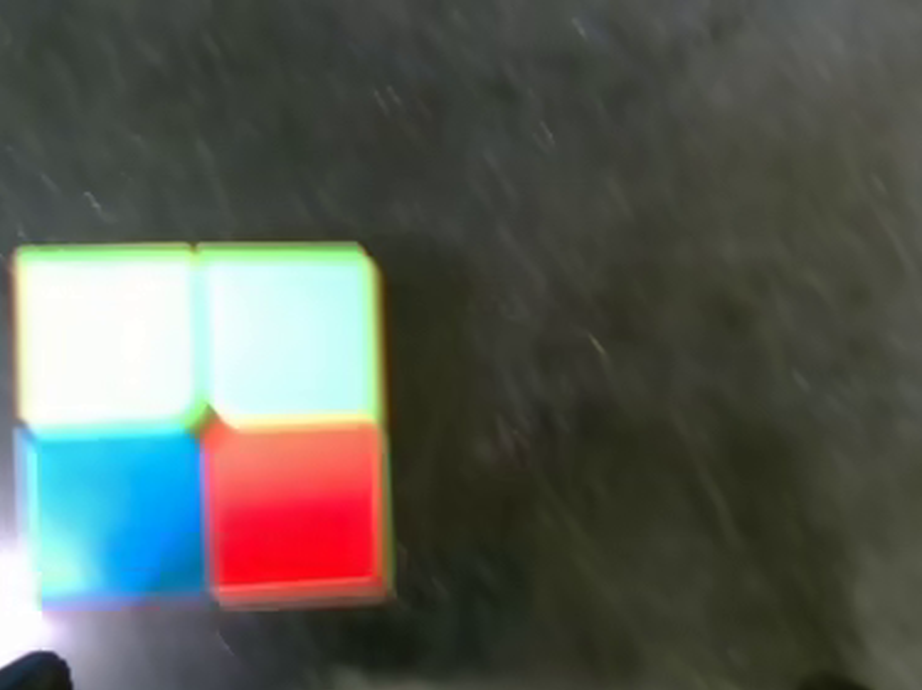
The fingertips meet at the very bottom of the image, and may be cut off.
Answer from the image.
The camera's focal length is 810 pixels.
<question>How far should you strafe to line up with the small cube near column 195, row 422 (centimeters)? Answer in JSON. Count right as positive.</question>
<answer>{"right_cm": -4}</answer>
<question>how far is the small cube near column 195, row 422 off the gripper line vertically in the hand cam
Measure in centimeters. Answer in JSON. Positive means down.</question>
<answer>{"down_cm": -2}</answer>
<question>Distance the end effector must still advance to draw even with the small cube near column 195, row 422 (centimeters)? Answer in JSON.</question>
<answer>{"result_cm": 3}</answer>
